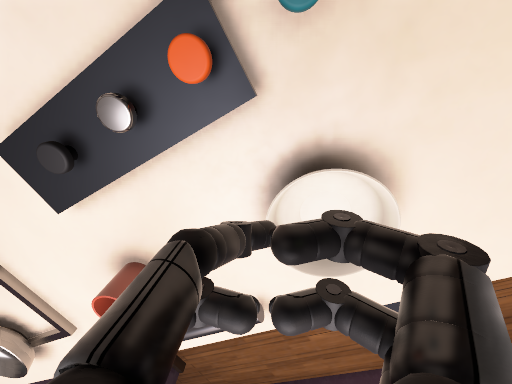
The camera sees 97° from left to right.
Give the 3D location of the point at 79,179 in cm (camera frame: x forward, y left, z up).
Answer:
(34.0, 26.5, 1.9)

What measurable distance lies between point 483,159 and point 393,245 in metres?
0.322

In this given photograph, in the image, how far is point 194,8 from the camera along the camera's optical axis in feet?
0.752

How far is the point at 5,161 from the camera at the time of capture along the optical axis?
1.122ft

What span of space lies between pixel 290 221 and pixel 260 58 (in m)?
0.220

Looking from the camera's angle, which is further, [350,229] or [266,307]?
[266,307]

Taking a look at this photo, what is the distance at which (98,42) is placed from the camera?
0.911 feet

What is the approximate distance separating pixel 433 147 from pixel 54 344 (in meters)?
0.981

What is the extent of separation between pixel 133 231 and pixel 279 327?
1.274ft

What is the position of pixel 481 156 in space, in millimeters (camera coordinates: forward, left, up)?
(281, -280, 44)

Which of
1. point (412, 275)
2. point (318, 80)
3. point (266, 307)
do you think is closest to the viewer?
point (412, 275)

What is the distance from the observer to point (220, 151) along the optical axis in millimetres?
320

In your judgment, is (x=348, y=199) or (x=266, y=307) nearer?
(x=348, y=199)

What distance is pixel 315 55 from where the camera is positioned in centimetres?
25.6

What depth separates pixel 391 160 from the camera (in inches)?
11.68

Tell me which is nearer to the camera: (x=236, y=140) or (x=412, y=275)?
(x=412, y=275)

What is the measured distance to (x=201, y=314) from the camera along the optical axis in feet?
0.329

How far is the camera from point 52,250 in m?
0.457

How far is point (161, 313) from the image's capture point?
5.1cm

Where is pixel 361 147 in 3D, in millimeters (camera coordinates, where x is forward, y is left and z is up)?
(294, -137, 58)

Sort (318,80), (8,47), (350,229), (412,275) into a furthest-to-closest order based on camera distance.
(8,47), (318,80), (350,229), (412,275)

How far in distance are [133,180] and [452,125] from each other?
443 mm

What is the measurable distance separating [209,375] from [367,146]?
2.943 m
